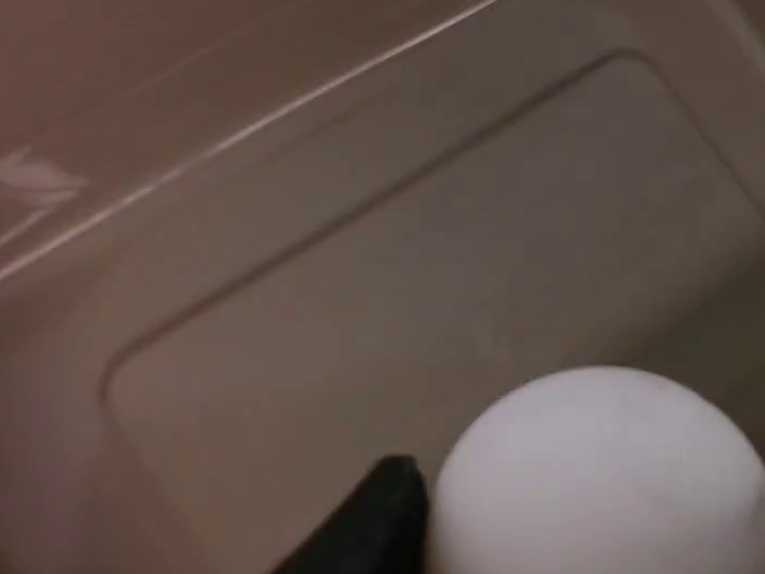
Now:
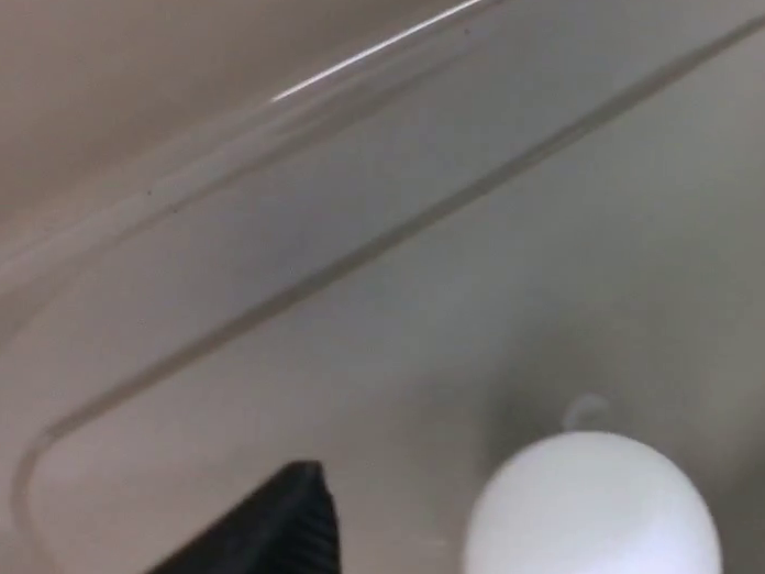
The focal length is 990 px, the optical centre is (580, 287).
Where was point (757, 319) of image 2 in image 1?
[614, 264]
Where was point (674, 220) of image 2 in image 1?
[555, 197]
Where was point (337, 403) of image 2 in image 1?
[323, 324]
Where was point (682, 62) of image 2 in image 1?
[559, 86]
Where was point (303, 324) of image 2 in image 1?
[298, 272]
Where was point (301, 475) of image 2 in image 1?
on the gripper
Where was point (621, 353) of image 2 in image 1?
[519, 289]
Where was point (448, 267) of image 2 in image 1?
[397, 232]
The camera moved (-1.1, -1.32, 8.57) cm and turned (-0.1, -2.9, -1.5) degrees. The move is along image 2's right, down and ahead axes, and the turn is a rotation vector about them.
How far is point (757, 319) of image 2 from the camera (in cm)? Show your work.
Same point in image 1: (614, 264)
Lens distortion: small
Without the rotation = (614, 264) rotated by (0.1, 2.9, 1.5) degrees = (665, 264)
Parallax in x = 665 - 757 = -92 px
Pixels from centre = 665 - 580 = 85 px
Depth = (focal length * move right - pixels from centre * move ahead) / parallax = (990 * (-1.1) - 85 * 8.57) / (-92) = (-1089 - 728.45) / (-92) = -1817.45 / (-92) = 19.8 cm
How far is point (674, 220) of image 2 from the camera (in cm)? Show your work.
Same point in image 1: (555, 197)
Lens distortion: small
Without the rotation = (555, 197) rotated by (0.1, 2.9, 1.5) degrees = (608, 195)
Parallax in x = 608 - 674 = -66 px
Pixels from centre = 608 - 580 = 28 px
Depth = (focal length * move right - pixels from centre * move ahead) / parallax = (990 * (-1.1) - 28 * 8.57) / (-66) = (-1089 - 239.96) / (-66) = -1328.96 / (-66) = 20.1 cm
